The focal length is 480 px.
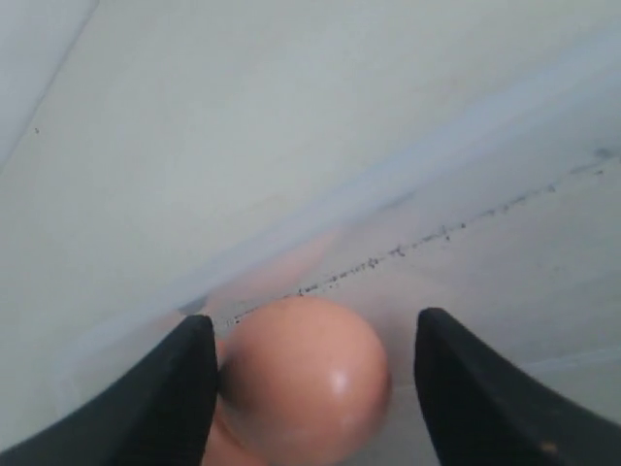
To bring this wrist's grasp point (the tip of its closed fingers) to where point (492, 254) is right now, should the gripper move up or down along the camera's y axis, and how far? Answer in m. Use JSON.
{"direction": "up", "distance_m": 0.023}

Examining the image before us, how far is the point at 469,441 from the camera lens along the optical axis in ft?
0.284

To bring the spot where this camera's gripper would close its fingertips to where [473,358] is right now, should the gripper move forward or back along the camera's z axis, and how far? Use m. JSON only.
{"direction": "back", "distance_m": 0.030}

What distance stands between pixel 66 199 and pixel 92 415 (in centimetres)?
24.5

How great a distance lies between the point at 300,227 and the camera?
17.1 centimetres

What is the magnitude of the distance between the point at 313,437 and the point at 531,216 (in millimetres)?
75

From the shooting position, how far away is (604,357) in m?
0.113

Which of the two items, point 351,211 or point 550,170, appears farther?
point 351,211

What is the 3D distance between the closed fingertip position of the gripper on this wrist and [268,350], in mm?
14

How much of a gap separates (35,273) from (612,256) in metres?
0.330

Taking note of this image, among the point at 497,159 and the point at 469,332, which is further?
the point at 497,159

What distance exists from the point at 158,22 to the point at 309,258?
13.6 centimetres

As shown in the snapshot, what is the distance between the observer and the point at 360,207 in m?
0.154

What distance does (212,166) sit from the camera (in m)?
0.202

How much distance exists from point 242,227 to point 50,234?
17.8cm

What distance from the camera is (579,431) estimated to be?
6.7 centimetres

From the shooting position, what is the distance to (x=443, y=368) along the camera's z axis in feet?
0.320

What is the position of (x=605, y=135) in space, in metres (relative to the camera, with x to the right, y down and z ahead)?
(0.068, -0.018, 0.111)

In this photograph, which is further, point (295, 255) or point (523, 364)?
point (295, 255)

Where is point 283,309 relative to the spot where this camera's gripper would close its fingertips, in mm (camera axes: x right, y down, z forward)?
(-8, -10, 0)

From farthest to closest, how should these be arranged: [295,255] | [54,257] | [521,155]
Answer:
[54,257], [295,255], [521,155]

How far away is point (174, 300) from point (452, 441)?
157 millimetres

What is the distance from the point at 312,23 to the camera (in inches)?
6.50

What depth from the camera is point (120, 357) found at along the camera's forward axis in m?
0.258

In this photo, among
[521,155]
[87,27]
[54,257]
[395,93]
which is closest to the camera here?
[521,155]

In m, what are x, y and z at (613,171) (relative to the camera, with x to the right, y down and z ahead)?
(0.069, -0.010, 0.110)

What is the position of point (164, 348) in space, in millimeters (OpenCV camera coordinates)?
(-29, 27, 97)
